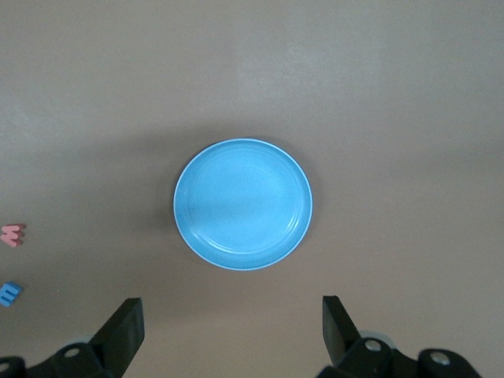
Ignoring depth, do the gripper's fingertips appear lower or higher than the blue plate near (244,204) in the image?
Lower.
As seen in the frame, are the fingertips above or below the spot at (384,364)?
Above.
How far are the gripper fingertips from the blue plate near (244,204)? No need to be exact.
29 centimeters.
